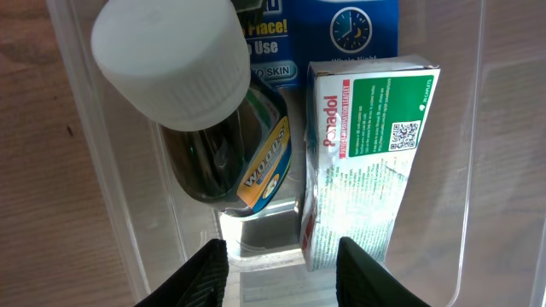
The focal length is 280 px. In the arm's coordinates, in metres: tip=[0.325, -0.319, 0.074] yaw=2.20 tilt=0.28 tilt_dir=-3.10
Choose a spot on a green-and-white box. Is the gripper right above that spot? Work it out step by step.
Green-and-white box: pixel (370, 94)
Spot straight below the gripper: (253, 177)
Offset right in the picture: about 0.044 m
Offset up in the picture: about 0.053 m
Picture right, in the arm's axes = (cos(yaw), sin(yaw)) = (cos(2.20), sin(2.20)) = (-0.589, 0.808)
Picture up, in the arm's axes = (-sin(yaw), cos(yaw)) = (-0.808, -0.589)
Move = offset right * picture right + offset up * picture up = 0.044 * (-0.589, 0.808) + 0.053 * (-0.808, -0.589) = (-0.069, 0.004) m
Goal = tip + move = (0.325, -0.319) + (-0.069, 0.004) = (0.256, -0.315) m
Distance to move = sqrt((-0.069)^2 + 0.004^2) = 0.069 m
Lined up (within 0.02 m)? 0.069 >= 0.02, so no
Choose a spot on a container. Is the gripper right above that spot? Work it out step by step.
Container: pixel (467, 251)
Spot straight below the gripper: (253, 177)
Offset right in the picture: about 0.167 m
Offset up in the picture: about -0.067 m
Picture right, in the arm's axes = (cos(yaw), sin(yaw)) = (cos(2.20), sin(2.20)) = (-0.589, 0.808)
Picture up, in the arm's axes = (-sin(yaw), cos(yaw)) = (-0.808, -0.589)
Move = offset right * picture right + offset up * picture up = 0.167 * (-0.589, 0.808) + (-0.067) * (-0.808, -0.589) = (-0.044, 0.174) m
Goal = tip + move = (0.325, -0.319) + (-0.044, 0.174) = (0.281, -0.145) m
Distance to move = sqrt((-0.044)^2 + 0.174^2) = 0.179 m
Lined up (within 0.02 m)? 0.179 >= 0.02, so no
